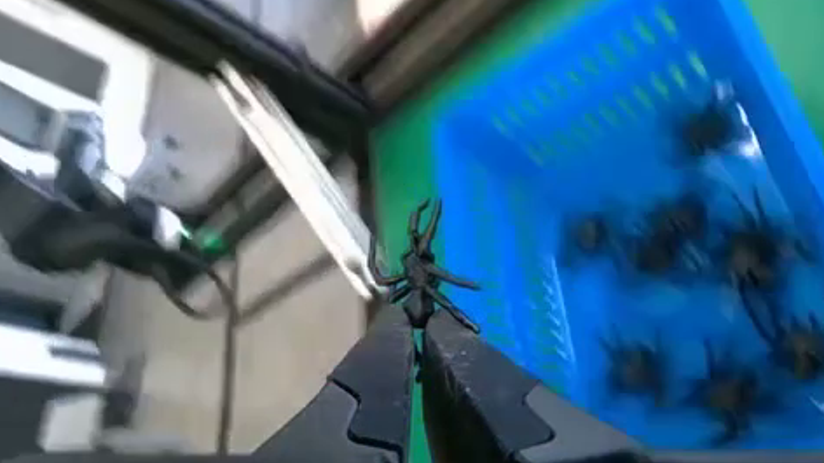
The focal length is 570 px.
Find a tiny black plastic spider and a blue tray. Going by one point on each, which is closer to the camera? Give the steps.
Tiny black plastic spider: pixel (727, 393), depth: about 17.3 cm
Blue tray: pixel (559, 138), depth: about 23.4 cm
Depths: 17.3 < 23.4
Closer: tiny black plastic spider
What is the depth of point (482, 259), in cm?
21.4
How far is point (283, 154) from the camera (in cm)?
33.0
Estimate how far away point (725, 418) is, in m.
0.172
